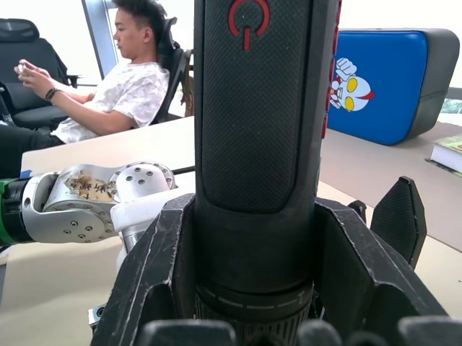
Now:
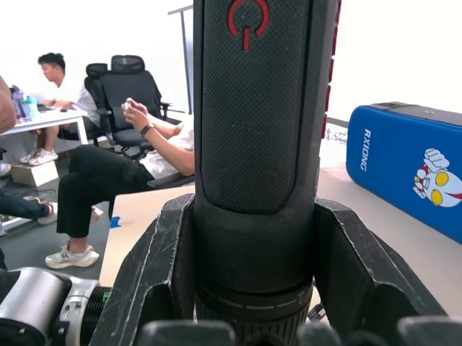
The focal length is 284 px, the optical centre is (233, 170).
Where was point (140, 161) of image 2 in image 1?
[51, 133]
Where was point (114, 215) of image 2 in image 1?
[24, 170]
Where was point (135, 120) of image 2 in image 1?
[35, 84]
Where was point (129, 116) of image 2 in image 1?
[27, 80]
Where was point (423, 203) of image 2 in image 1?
[338, 114]
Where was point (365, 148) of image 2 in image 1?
hidden
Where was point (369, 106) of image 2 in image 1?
hidden
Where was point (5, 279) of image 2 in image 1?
out of view
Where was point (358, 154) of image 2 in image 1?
hidden
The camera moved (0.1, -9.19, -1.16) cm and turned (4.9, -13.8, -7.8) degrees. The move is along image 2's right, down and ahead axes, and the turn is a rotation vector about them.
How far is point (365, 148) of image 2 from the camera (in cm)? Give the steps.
Match in image 1: hidden, so can't triangulate
Depth by eye ≈ 65.2 cm
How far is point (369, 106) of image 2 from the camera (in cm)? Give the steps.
Match in image 1: hidden, so can't triangulate
Depth by eye ≈ 63.8 cm
